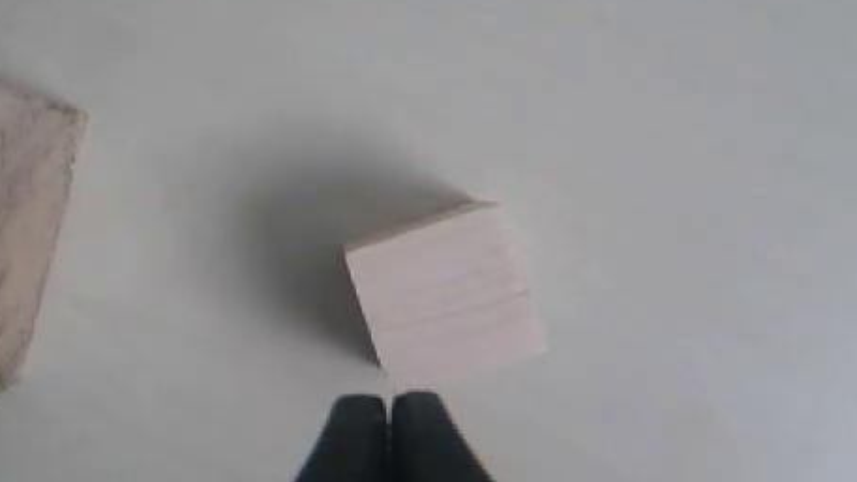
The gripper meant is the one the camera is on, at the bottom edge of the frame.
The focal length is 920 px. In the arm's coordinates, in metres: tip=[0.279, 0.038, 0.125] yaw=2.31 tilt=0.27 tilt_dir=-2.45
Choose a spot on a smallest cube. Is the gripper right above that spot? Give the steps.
Smallest cube: pixel (441, 289)
Spot straight below the gripper: (366, 310)
Gap right in the image ≈ 0.018 m
Gap up in the image ≈ 0.005 m
Image right, in the arm's axes = (cos(yaw), sin(yaw)) = (cos(2.31), sin(2.31)) = (-0.674, 0.739)
Image up, in the arm's axes = (-sin(yaw), cos(yaw)) = (-0.739, -0.674)
Move = gap right * image right + gap up * image up = 0.018 * (-0.674, 0.739) + 0.005 * (-0.739, -0.674) = (-0.016, 0.010) m
Target = tip + move = (0.279, 0.038) + (-0.016, 0.010) = (0.263, 0.048) m
Distance to move = sqrt((-0.016)^2 + 0.010^2) = 0.019 m
Lined up (within 0.02 m)? 0.019 < 0.02, so yes
